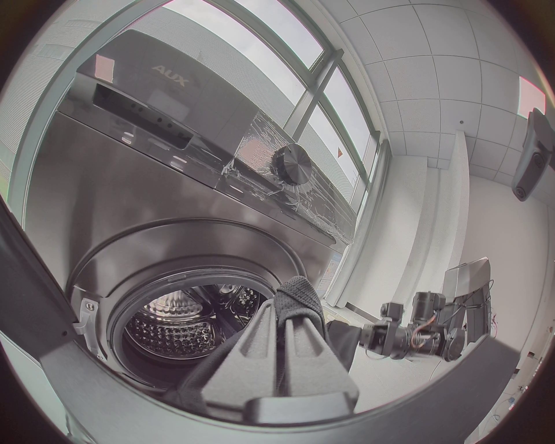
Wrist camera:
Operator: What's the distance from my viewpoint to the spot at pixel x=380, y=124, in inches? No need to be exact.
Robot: 72 inches.
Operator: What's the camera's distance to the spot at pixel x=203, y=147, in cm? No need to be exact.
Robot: 13 centimetres.
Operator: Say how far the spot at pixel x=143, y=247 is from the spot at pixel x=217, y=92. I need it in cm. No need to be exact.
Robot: 18 centimetres.
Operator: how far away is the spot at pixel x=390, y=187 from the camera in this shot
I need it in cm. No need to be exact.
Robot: 206 centimetres.
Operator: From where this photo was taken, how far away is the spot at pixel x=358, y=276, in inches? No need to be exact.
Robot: 81 inches.
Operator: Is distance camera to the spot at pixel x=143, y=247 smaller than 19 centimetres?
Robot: Yes.
